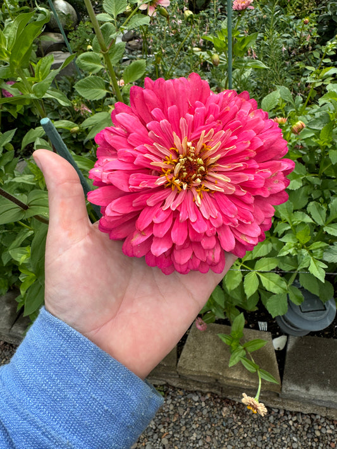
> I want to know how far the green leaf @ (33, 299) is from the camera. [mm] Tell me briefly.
The depth of the green leaf @ (33, 299) is 688 millimeters.
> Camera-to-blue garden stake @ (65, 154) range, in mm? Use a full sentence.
The z-distance from the camera to the blue garden stake @ (65, 154) is 535 millimeters.
